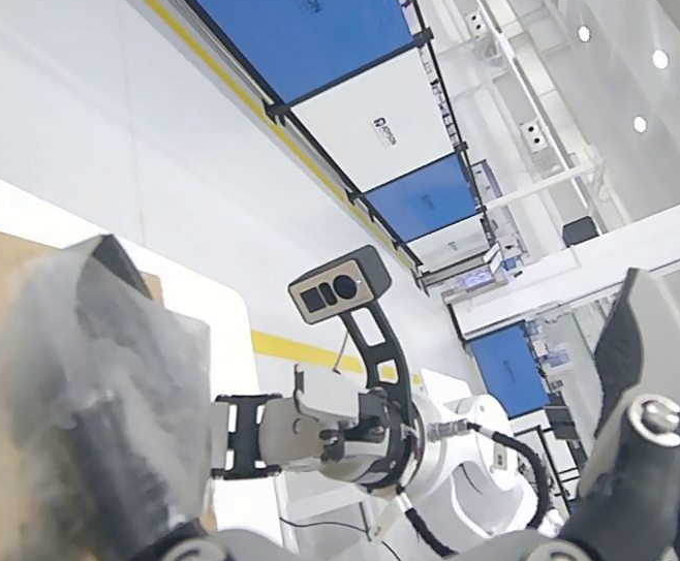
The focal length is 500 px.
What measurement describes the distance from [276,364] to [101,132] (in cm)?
115.2

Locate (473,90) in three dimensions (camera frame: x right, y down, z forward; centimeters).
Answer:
(179.2, -255.3, 637.1)

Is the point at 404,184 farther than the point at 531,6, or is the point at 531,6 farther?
the point at 531,6

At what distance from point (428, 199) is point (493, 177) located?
2222 millimetres

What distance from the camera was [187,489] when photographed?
0.268 ft

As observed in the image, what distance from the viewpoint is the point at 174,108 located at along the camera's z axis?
6.818 feet

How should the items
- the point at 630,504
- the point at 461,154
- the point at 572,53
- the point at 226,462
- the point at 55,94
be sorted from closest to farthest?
the point at 630,504 → the point at 226,462 → the point at 55,94 → the point at 461,154 → the point at 572,53

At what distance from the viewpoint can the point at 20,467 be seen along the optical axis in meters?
0.079

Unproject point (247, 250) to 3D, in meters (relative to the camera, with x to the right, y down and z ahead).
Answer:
(-0.424, -0.141, 2.320)

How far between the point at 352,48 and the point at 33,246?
288.4 centimetres

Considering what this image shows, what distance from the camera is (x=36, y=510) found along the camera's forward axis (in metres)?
0.076

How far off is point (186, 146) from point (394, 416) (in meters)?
2.018

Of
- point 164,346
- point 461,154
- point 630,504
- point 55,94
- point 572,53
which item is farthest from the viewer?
point 572,53

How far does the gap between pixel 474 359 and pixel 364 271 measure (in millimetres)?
6157

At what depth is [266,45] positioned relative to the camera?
2689 mm

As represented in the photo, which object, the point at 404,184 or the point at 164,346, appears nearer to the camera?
the point at 164,346

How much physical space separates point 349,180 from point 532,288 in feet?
8.870

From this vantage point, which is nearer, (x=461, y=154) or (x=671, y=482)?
(x=671, y=482)

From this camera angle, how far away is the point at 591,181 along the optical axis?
6.237 m

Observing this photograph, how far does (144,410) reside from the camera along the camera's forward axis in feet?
0.282

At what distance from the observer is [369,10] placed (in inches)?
101.99

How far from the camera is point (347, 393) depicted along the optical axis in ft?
0.845

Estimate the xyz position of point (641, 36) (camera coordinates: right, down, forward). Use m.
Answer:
(3.480, -2.827, 5.242)
